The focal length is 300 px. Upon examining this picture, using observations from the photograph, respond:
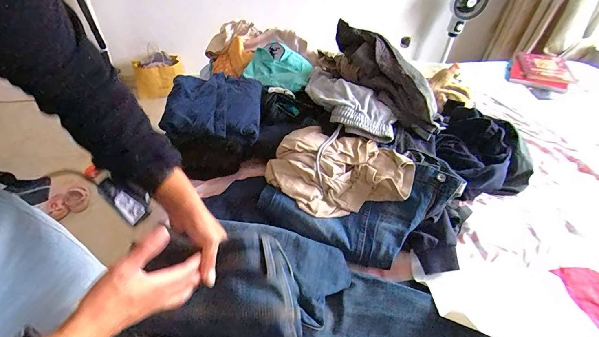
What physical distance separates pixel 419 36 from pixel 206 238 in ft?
7.20

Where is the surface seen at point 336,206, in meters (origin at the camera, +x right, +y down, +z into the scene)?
(0.082, 0.083, 0.660)

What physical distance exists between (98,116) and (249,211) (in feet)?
1.14

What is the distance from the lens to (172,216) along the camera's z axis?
0.39 m

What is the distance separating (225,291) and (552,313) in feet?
1.99

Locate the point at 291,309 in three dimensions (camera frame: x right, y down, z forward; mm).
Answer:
(-10, 179, 379)

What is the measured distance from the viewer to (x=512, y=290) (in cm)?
59.2

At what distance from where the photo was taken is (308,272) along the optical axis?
1.749 ft

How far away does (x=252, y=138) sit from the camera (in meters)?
0.71

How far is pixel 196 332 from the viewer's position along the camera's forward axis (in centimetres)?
38.8

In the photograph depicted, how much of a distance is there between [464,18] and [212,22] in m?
1.64

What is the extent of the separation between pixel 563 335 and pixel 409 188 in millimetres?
360

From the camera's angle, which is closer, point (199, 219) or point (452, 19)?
point (199, 219)

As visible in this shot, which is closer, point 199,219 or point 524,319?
point 199,219

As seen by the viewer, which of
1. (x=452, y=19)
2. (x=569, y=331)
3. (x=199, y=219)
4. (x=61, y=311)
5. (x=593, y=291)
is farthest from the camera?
(x=452, y=19)

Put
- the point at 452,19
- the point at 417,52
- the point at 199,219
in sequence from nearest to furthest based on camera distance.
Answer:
the point at 199,219 < the point at 452,19 < the point at 417,52

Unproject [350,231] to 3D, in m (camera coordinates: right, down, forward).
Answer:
(0.106, 0.131, 0.621)

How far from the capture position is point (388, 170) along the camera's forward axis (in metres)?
0.68

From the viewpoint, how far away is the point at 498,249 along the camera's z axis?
657 millimetres

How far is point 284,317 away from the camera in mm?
374

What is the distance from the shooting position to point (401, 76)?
0.76 meters

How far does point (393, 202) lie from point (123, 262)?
1.705 feet
